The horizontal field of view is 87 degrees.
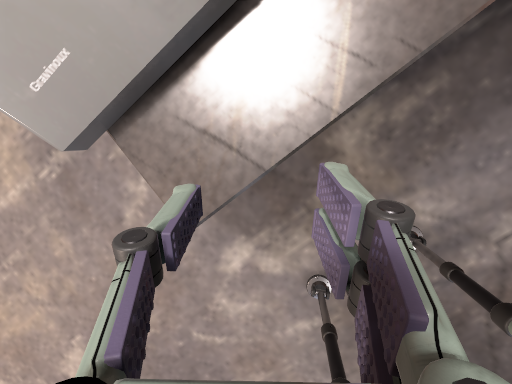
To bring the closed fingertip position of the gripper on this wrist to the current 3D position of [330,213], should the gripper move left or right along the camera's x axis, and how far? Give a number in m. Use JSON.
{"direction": "right", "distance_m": 0.031}

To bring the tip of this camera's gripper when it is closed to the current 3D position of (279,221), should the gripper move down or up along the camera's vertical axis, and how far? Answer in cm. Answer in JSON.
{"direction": "down", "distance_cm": 10.4}

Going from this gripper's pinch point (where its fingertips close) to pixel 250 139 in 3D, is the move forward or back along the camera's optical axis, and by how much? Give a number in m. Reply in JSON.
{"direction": "forward", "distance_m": 0.119}

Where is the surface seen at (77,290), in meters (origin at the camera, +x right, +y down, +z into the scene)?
(-0.809, 0.446, 1.214)

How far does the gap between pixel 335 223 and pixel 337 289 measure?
0.03m

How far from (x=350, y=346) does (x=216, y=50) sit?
121.3 cm

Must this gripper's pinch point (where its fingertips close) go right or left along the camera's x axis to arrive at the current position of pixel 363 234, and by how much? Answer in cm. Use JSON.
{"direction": "right", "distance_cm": 3.6}

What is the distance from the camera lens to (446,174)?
0.95 m

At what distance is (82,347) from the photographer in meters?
1.26

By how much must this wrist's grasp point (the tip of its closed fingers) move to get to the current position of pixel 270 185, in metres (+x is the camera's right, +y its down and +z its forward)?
(0.055, -0.036, 0.900)

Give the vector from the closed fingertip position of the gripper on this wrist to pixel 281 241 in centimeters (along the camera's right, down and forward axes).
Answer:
(10.0, 18.4, 92.9)

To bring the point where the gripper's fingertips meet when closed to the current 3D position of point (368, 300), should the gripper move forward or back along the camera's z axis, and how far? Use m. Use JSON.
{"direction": "back", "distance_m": 0.043}

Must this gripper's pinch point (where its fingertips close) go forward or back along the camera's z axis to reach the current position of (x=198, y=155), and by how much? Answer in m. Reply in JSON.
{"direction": "forward", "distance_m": 0.127}

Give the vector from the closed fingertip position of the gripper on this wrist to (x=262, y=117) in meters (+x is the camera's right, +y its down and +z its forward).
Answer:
(0.005, -0.079, 0.114)

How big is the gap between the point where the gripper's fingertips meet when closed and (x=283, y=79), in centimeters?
15.6

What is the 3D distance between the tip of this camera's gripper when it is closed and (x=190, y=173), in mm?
149

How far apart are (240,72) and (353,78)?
0.10m

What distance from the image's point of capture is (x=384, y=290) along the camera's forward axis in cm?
6.6

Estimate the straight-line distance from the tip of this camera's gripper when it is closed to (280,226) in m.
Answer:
0.93

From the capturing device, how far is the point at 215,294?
1.13 meters
